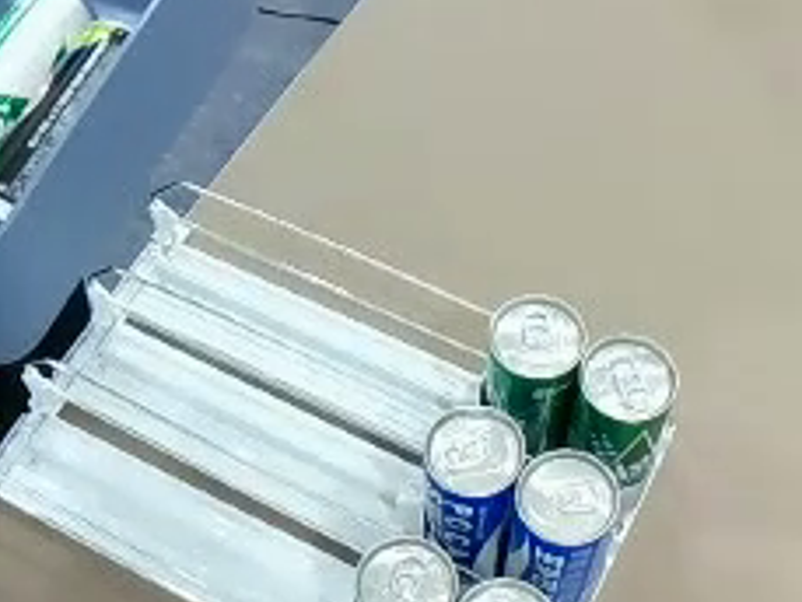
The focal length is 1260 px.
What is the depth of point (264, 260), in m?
0.862
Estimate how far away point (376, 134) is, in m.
0.910
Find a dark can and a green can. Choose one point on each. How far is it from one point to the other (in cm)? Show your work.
Dark can: at (408, 586), depth ≈ 61.4 cm
Green can: at (625, 393), depth ≈ 63.6 cm
Difference in the image plane ≈ 14.8 cm
Depth difference = 63.6 - 61.4 = 2.2 cm
Total distance = √(difference in the image plane² + depth difference²) = √(14.8² + 2.2²) = 15.0 cm
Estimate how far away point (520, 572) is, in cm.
66.4
